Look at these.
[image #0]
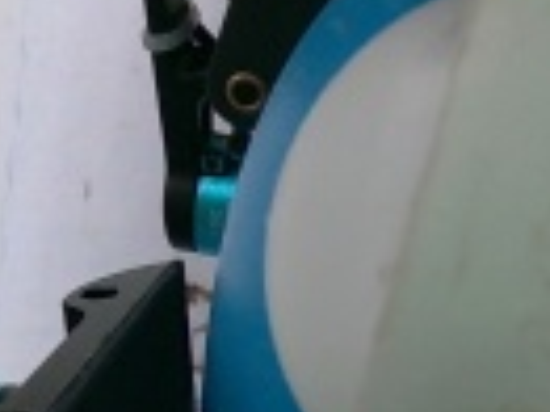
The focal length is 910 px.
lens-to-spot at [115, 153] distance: 300 millimetres
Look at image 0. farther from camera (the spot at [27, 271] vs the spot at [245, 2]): The spot at [27, 271]
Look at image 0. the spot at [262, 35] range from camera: 110 millimetres
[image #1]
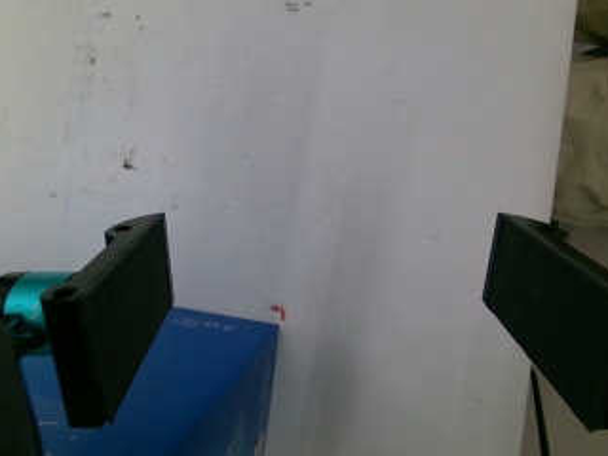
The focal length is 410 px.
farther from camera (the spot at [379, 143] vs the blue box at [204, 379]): The spot at [379, 143]
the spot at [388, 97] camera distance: 247 millimetres
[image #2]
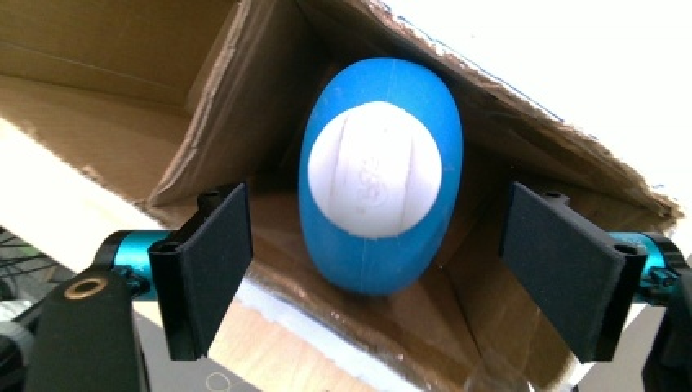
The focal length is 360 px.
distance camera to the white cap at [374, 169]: 113 millimetres
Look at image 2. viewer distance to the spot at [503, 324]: 166 millimetres
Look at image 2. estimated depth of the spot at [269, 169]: 260 millimetres
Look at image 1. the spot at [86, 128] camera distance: 270 millimetres
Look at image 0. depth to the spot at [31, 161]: 305 millimetres
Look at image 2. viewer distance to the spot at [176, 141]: 215 millimetres
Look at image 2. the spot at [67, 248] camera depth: 338 millimetres
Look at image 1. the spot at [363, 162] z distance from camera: 248 millimetres
